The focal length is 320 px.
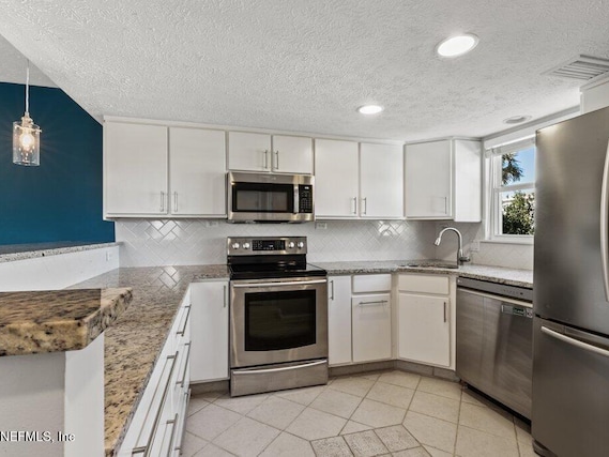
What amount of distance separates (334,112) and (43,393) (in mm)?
2446

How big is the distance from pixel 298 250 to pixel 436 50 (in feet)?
6.51

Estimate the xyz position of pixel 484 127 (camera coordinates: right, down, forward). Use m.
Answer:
(1.58, -0.89, 2.86)

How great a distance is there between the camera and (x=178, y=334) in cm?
157

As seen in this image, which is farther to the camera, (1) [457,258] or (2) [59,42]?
(1) [457,258]

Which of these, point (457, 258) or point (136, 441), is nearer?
point (136, 441)

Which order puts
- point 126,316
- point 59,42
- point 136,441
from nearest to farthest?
point 136,441 < point 126,316 < point 59,42

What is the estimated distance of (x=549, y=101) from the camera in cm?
230

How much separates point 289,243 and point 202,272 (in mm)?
874

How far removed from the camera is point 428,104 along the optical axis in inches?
91.4

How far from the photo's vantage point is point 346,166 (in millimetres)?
3110

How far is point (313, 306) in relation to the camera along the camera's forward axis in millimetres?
2629

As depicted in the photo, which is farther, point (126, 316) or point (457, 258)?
point (457, 258)

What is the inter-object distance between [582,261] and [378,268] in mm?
1472

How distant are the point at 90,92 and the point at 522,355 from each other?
10.7 ft

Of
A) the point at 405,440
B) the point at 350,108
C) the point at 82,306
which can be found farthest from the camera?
the point at 350,108

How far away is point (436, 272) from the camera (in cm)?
274

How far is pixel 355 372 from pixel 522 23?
2.64m

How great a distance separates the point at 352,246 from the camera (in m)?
3.42

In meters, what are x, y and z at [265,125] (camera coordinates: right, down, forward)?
(-0.34, -0.89, 2.77)

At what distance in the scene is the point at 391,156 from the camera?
3.26 metres

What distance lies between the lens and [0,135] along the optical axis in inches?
104

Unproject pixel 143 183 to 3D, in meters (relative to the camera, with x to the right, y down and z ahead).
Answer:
(-1.31, -0.36, 2.57)
